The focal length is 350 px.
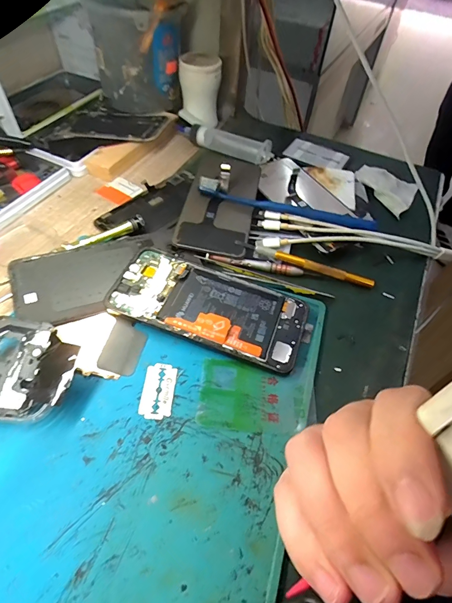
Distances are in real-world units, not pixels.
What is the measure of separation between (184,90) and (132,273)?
11.93 inches

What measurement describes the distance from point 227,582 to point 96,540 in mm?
79

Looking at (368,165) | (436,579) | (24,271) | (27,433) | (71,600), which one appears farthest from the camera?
(368,165)

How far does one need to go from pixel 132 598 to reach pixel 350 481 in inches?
5.99

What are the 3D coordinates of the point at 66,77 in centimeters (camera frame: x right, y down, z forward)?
(-25.7, -36.2, 56.4)

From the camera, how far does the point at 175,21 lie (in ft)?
1.42

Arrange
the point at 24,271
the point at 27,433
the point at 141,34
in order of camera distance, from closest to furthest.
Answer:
the point at 27,433 → the point at 24,271 → the point at 141,34

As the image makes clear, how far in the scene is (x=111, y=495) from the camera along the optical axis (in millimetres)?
217

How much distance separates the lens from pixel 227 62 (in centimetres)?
46.0

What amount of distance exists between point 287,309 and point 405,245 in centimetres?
15.3

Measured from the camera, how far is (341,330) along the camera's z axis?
0.30 metres

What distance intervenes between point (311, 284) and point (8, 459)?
270 mm

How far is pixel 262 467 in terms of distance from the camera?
23.1cm

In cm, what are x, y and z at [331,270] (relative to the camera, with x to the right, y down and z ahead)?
(10.0, -3.0, 33.2)

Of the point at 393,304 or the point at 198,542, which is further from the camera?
the point at 393,304

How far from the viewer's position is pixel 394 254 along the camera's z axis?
1.165 ft

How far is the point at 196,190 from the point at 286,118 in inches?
9.01

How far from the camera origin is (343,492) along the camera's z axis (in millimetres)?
119

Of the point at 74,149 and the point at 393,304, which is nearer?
the point at 393,304

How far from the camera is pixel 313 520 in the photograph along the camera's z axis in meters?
0.13

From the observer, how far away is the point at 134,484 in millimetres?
221

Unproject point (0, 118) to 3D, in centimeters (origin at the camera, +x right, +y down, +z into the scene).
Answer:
(-26.2, -21.2, 40.5)

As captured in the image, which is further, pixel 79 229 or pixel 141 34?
pixel 141 34
